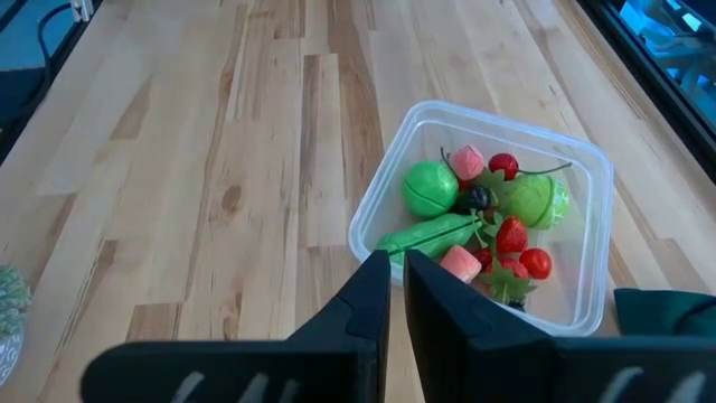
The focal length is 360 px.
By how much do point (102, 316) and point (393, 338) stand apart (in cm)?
25.9

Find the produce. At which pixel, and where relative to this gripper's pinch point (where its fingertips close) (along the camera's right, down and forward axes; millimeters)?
(476, 218), offset (95, -5, 218)

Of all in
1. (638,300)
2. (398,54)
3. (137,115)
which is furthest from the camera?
(398,54)

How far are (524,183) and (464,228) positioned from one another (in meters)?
0.07

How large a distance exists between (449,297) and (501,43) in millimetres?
575

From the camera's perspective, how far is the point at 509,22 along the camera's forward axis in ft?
1.89

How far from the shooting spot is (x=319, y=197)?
0.39 meters

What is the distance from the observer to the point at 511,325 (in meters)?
0.06

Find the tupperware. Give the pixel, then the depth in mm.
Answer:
[592, 168], 318 mm

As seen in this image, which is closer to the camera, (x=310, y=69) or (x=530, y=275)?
(x=530, y=275)

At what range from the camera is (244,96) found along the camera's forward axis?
484 mm

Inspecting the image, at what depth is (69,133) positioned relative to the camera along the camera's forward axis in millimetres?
449

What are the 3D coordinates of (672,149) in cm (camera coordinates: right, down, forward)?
(37.0, -6.4, 42.3)

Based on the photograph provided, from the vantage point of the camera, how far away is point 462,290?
0.08 metres

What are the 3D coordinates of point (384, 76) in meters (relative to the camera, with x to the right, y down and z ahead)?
(0.035, -0.177, 0.502)

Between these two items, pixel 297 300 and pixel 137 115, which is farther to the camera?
pixel 137 115

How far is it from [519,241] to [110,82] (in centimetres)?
56.5

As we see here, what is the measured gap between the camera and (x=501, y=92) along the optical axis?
482 millimetres

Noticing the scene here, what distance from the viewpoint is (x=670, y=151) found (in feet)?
1.38
